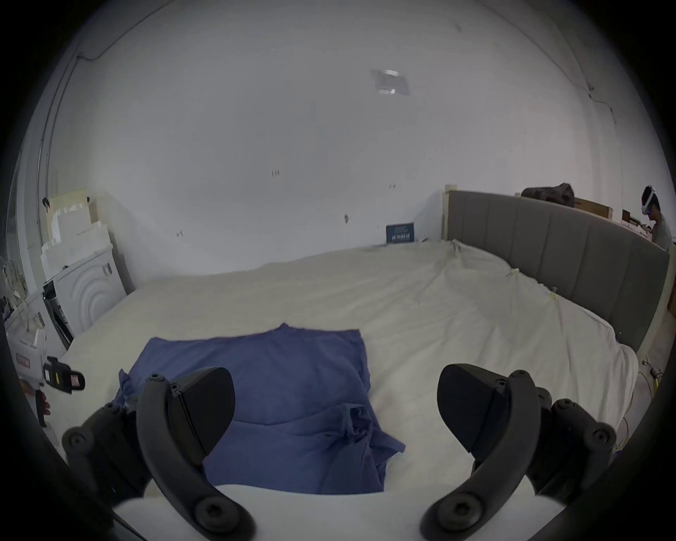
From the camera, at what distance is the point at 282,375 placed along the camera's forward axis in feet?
1.135

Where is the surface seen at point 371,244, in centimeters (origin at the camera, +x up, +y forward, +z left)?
(14.8, 111.9, -18.7)

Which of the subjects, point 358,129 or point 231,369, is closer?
point 231,369

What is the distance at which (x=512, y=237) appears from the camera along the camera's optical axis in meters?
0.570

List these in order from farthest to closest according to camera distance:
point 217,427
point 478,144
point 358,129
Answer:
point 478,144, point 358,129, point 217,427

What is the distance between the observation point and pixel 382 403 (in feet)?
0.948

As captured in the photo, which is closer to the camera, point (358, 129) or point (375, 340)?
point (375, 340)

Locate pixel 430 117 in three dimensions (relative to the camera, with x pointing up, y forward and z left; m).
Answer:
(0.907, 0.869, -0.546)

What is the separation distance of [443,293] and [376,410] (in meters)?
0.409

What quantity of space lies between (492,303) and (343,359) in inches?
17.84

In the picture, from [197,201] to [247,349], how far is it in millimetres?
928

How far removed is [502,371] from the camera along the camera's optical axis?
27.7 centimetres

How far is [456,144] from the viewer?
0.945 meters

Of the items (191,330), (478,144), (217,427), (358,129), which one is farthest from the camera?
(478,144)

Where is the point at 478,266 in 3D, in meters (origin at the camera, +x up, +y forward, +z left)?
(0.019, 0.656, -0.545)

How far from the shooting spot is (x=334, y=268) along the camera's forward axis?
846 millimetres

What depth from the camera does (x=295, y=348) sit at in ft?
1.329

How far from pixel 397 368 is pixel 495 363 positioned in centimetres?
21.6

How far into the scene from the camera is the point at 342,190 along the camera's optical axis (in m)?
0.989

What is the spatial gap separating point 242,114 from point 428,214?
1.194 meters

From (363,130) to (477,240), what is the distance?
31.12 inches

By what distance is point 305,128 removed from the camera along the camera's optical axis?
0.840m

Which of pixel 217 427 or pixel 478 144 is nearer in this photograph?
pixel 217 427
